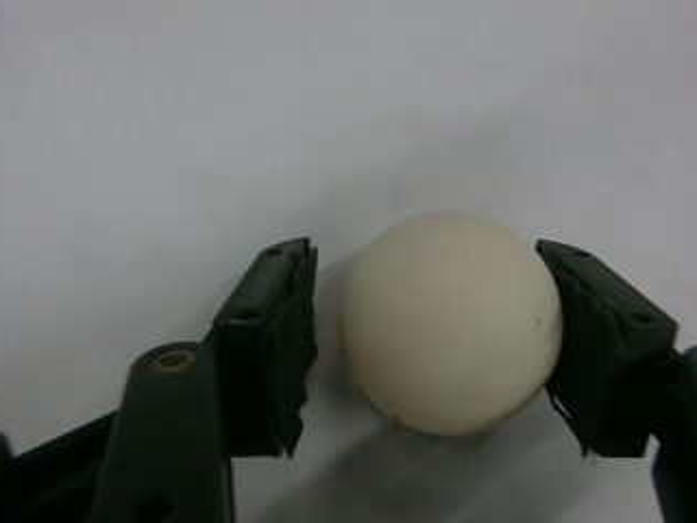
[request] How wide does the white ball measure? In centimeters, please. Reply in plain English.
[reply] Around 3.7 cm, I'd say.
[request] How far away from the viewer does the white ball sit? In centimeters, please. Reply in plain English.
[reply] The camera is 7.5 cm from the white ball.
